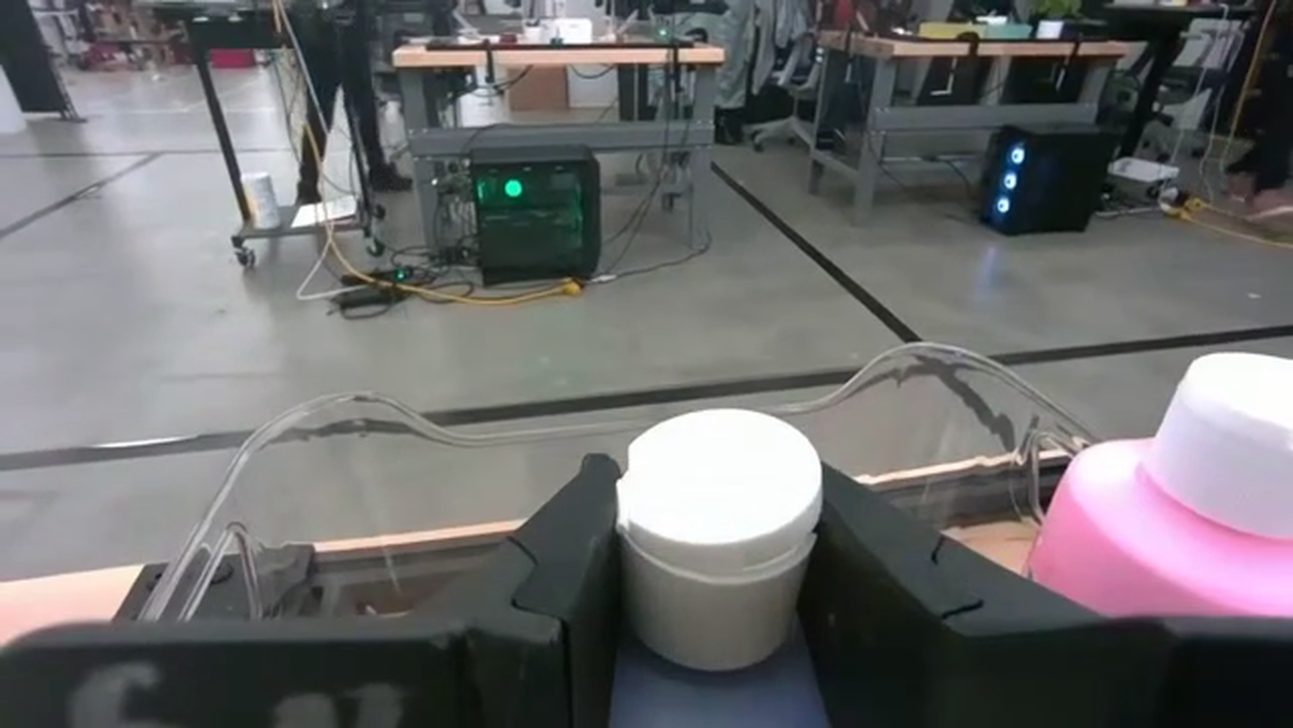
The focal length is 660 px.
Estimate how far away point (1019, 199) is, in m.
3.04
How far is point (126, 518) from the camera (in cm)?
158.3
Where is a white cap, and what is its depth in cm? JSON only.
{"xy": [1219, 462], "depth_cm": 10.8}
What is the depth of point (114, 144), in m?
4.60
